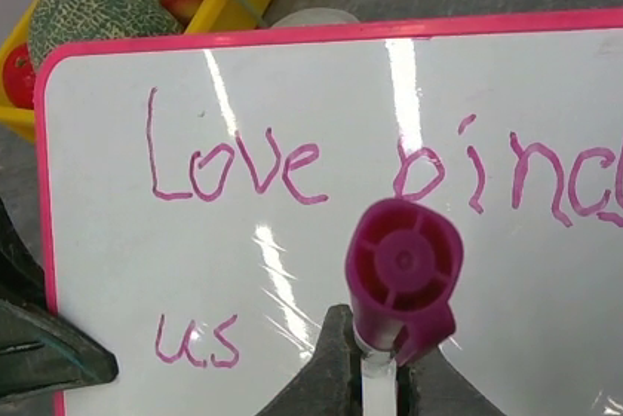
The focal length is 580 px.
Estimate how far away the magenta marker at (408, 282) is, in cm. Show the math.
True span ~ 1.3 cm
Opposite edges: (346, 276), (455, 288)
Span in the image = sqrt((455 - 346)**2 + (288 - 276)**2) = 110 px
Depth = focal length * true span / span in the image = 580 * 1.3 / 110 = 6.9 cm
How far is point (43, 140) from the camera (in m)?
0.272
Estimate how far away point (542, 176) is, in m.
0.182
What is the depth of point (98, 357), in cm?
27.1
